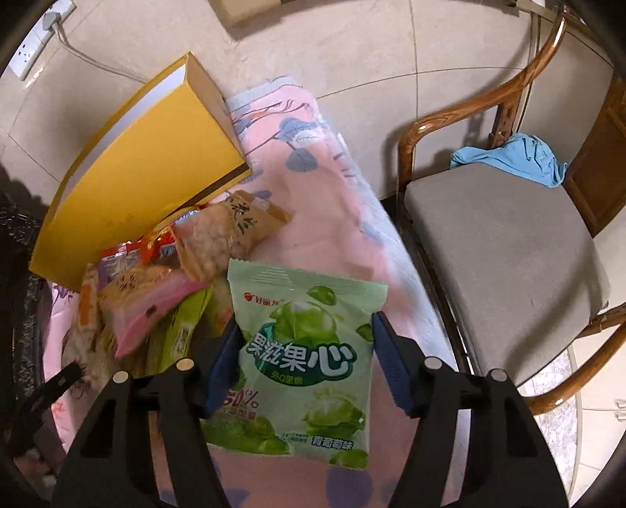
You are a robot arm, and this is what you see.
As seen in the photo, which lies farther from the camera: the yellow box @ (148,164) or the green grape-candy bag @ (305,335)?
the yellow box

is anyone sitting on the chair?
no, the chair's seat is empty.

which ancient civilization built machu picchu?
the inca

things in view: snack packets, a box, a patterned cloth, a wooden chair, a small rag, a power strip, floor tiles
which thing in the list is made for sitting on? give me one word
chair

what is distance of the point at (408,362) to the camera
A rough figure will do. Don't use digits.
seven centimetres

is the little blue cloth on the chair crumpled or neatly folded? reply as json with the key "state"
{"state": "crumpled"}

